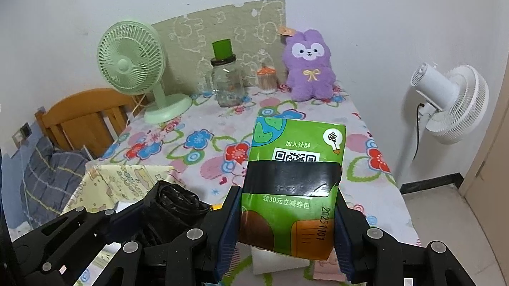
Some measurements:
distance from camera to the purple plush rabbit at (306,53) (cm) = 59
depth at the green desk fan at (132,59) (cm) = 43
the purple plush rabbit at (306,53) grasp width (cm) = 12
